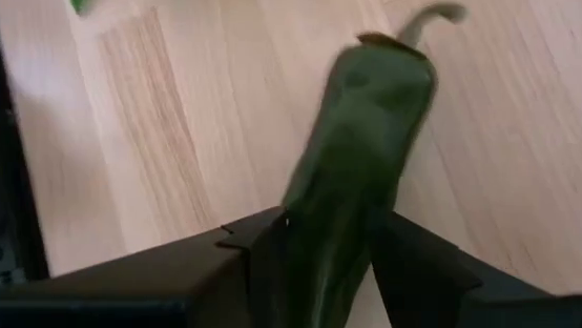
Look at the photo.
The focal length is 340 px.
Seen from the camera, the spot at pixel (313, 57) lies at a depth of 0.130 metres.
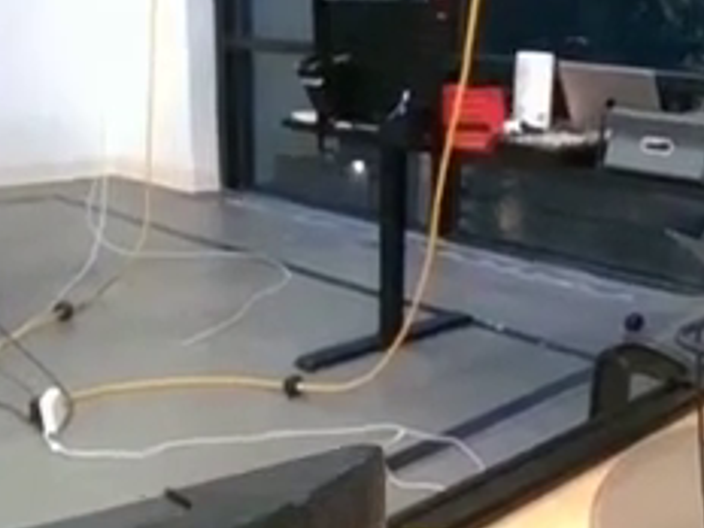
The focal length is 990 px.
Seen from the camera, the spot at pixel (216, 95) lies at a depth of 5.344 metres.
